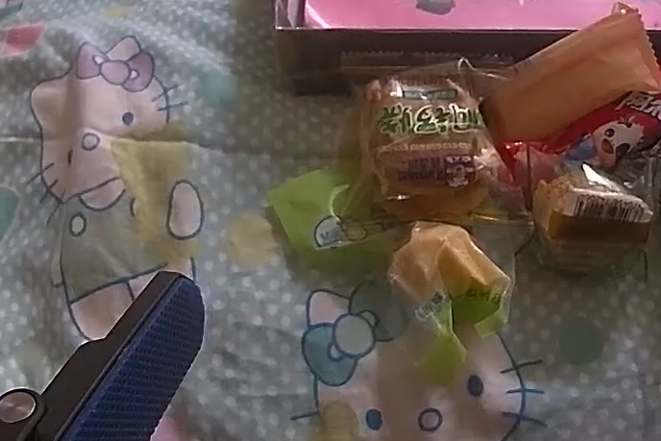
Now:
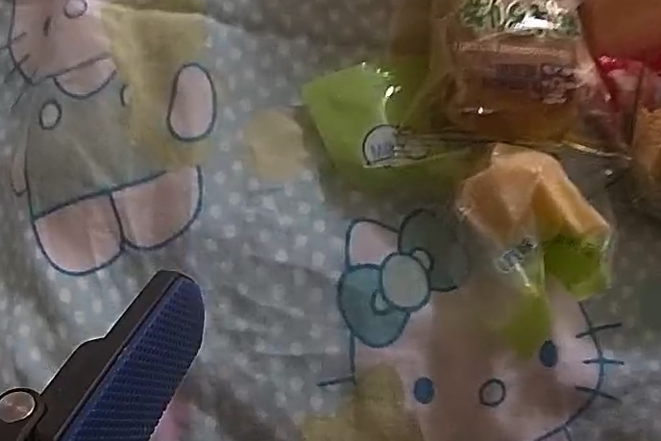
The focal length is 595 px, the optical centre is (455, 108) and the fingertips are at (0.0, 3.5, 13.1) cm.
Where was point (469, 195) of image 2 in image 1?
[396, 264]
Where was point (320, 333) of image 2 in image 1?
[290, 378]
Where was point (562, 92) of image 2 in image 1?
[463, 176]
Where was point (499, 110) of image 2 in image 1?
[415, 196]
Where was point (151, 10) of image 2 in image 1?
[148, 141]
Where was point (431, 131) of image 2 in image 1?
[369, 218]
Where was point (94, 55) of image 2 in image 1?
[108, 178]
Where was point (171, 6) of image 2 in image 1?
[164, 137]
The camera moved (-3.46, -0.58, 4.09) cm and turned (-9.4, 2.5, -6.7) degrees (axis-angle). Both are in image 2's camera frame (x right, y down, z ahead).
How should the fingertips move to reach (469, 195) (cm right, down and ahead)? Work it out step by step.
Match in image 1: (396, 264)
Lens distortion: small
Without the rotation = (396, 264) rotated by (9.4, -2.5, 6.7) degrees = (360, 155)
Disparity in x = 360 - 469 = -109 px
Pixels from centre = 360 - 455 = -95 px
Depth = (focal length * move right - pixels from centre * move ahead) / disparity = (595 * (-3.46) - (-95) * 4.09) / (-109) = (-2058.7 - (-388.55)) / (-109) = -1670.15 / (-109) = 15.3 cm
Right of the camera = (x - centre x) * depth / focal length = (469 - 455) * 15.3 / 595 = 0.4 cm
Down from the camera = (y - centre y) * depth / focal length = (195 - 108) * 15.3 / 595 = 2.2 cm
From the fingertips = (right, down, depth) - fingertips = (0.4, 2.2, 15.3) - (0.0, 3.5, 13.1) = (0.4, -1.3, 2.2) cm
Between the fingers? no
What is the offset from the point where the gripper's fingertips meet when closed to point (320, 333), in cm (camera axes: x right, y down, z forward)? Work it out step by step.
Match in image 1: (290, 378)
Lens distortion: too large to triangulate
Depth ~ 13.8 cm
Right of the camera ~ -3.4 cm
Down from the camera ~ 5.6 cm
From the fingertips = (right, down, depth) - fingertips = (-3.4, 5.6, 13.8) - (0.0, 3.5, 13.1) = (-3.4, 2.1, 0.7) cm
Between the fingers? no
